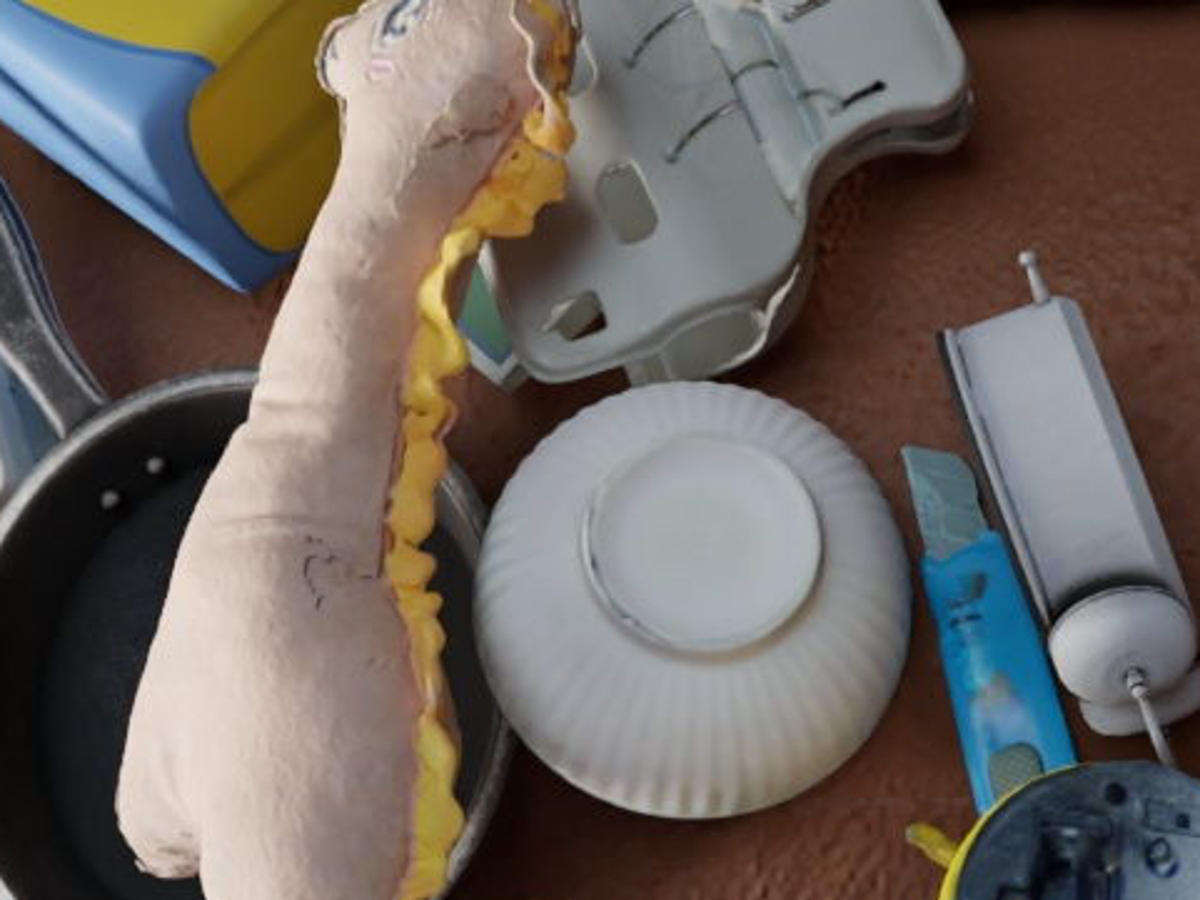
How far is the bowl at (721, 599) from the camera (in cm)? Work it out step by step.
Edge pixels: (697, 381), (697, 819)
Actual span ≈ 11.3 cm
Span in pixels = 819 - 381 = 438 px
Focal length ≈ 2290 px
Distance = focal length · actual span / span in pixels = 2290 · 11.3 / 438 = 59.1 cm
